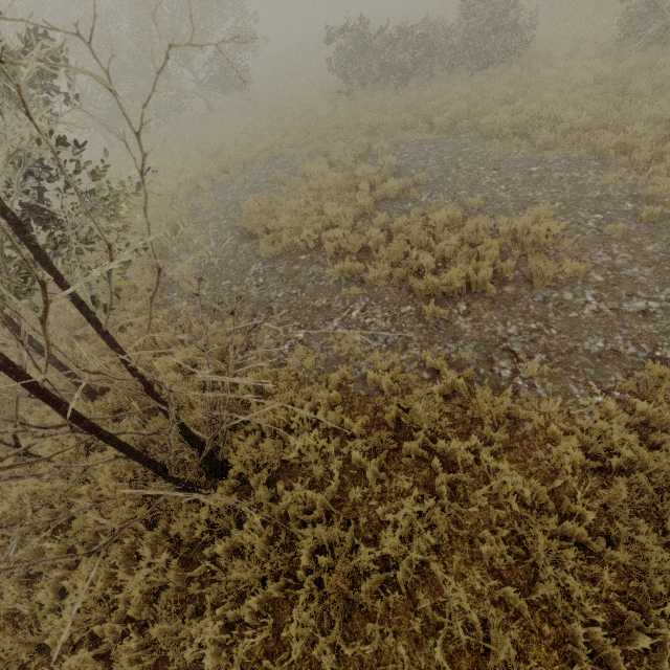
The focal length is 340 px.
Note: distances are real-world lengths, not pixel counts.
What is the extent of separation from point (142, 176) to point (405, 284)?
206 inches

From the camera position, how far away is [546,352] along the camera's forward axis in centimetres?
532

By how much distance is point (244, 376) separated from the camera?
20.8ft

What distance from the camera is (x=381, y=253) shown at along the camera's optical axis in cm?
789

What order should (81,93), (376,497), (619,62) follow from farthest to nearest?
(81,93), (619,62), (376,497)

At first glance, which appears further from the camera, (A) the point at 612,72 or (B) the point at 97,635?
(A) the point at 612,72

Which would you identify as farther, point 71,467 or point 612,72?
point 612,72

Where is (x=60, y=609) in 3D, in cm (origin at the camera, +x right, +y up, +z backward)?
(-353, -353, -430)

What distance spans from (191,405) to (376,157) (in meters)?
11.5

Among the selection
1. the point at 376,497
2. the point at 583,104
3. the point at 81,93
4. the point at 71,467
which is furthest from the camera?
the point at 81,93

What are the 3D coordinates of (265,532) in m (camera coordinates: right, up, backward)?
(-0.86, -2.44, -4.15)

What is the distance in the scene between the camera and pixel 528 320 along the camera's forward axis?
5844 millimetres

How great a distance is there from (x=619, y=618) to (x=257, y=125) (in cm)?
2419

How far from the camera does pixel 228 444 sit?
5.19 meters

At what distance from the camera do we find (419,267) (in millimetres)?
7441

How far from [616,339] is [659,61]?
13.5 m

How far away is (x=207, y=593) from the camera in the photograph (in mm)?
4062

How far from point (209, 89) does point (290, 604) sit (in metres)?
29.1

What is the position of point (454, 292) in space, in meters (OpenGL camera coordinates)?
(2.36, 0.83, -6.59)

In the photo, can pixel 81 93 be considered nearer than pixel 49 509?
No

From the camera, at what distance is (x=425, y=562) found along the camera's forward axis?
379cm

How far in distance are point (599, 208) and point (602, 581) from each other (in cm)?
757

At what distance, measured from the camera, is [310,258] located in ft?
29.2
